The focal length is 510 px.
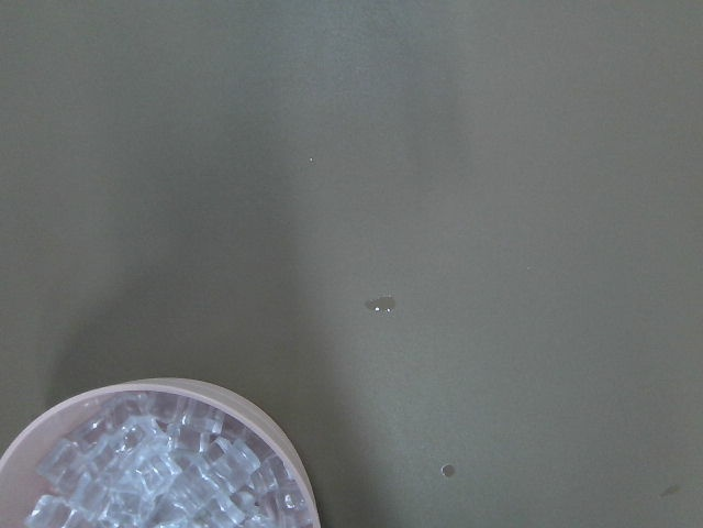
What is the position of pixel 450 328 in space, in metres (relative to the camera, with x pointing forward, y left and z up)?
(0.374, -0.072, -0.049)

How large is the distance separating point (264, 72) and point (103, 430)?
0.27 m

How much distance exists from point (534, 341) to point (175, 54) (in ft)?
1.09

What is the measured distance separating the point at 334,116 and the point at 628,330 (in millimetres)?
265

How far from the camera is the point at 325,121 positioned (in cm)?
36.6

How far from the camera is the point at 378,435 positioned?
38.1 cm

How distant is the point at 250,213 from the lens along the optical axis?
371 mm

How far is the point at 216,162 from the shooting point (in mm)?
369

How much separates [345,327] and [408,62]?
196 mm

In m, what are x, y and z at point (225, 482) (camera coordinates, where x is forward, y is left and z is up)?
(0.326, 0.082, -0.141)

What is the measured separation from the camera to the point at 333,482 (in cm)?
38.4

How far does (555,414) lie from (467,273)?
124 mm

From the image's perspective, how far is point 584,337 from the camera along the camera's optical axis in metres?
0.37

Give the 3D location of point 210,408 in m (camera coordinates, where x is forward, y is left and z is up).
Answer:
(0.318, 0.089, -0.091)

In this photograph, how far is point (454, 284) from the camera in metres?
0.37

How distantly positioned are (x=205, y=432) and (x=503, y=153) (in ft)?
0.91

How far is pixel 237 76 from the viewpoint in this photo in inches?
14.37

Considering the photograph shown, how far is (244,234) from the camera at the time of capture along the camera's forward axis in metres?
0.37
